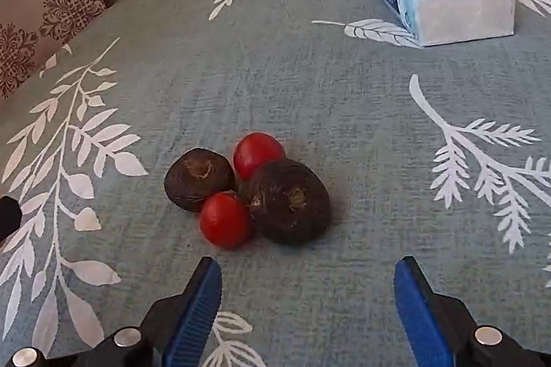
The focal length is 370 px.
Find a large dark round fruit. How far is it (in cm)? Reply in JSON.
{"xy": [203, 172], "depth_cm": 19.6}
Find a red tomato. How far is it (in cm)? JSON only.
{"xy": [260, 148], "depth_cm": 19.6}
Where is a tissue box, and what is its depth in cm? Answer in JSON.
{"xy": [430, 2], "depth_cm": 24.2}
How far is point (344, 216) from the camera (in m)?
0.184
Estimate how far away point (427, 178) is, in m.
0.189
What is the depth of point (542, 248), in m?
0.147
